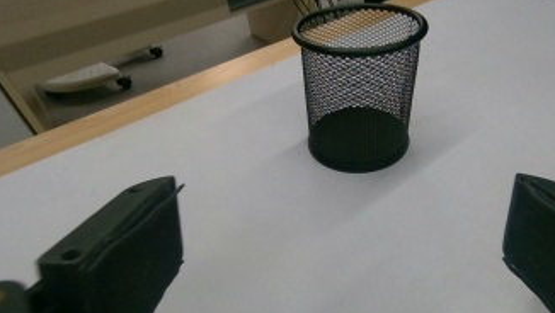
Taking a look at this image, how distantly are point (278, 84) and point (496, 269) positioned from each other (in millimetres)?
275

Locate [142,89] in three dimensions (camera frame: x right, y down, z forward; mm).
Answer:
(-640, -319, 1809)

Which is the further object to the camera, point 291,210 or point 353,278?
point 291,210

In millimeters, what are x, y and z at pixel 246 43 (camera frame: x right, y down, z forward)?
(-169, -623, 2070)

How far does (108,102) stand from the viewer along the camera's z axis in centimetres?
173.1

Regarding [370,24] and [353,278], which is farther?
[370,24]

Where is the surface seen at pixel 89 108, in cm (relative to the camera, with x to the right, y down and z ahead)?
(-84.0, -21.6, 171.6)

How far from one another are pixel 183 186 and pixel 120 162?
0.079 meters

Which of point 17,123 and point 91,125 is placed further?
point 17,123

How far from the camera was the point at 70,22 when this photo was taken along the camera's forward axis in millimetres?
1190

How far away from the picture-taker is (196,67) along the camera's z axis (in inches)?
75.83

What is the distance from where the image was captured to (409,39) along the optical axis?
0.720ft

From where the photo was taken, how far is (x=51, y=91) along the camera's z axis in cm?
174.2

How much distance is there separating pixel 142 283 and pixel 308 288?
14.6 cm

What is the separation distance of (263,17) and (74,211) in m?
1.792

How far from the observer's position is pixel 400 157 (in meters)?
0.279

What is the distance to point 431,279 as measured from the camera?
0.646 feet

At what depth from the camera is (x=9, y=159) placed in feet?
1.296

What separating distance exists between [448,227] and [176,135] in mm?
245

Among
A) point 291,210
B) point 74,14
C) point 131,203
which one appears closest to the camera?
point 131,203

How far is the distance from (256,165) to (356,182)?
0.082 meters

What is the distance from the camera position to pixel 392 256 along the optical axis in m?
0.213

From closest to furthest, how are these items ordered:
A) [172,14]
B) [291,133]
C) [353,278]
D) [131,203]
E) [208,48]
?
[131,203] < [353,278] < [291,133] < [172,14] < [208,48]
